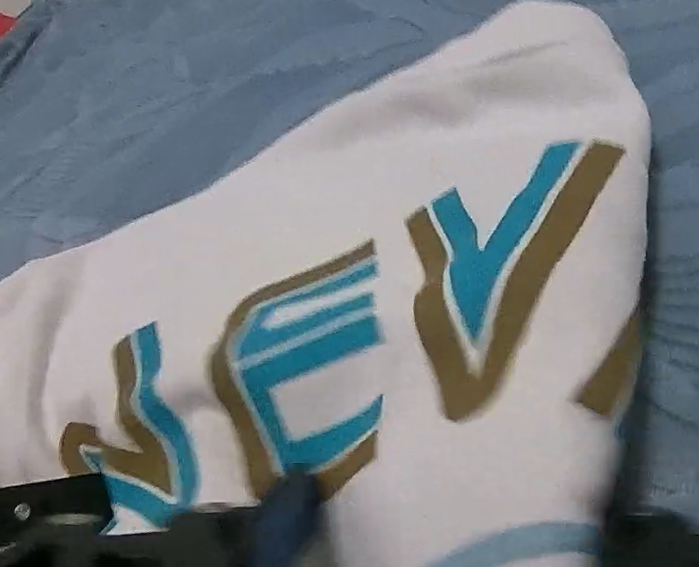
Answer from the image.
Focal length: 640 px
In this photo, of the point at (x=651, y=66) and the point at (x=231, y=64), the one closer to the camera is the point at (x=651, y=66).
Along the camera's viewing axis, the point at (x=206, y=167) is thirty-one centimetres out.
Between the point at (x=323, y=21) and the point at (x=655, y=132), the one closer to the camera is the point at (x=655, y=132).
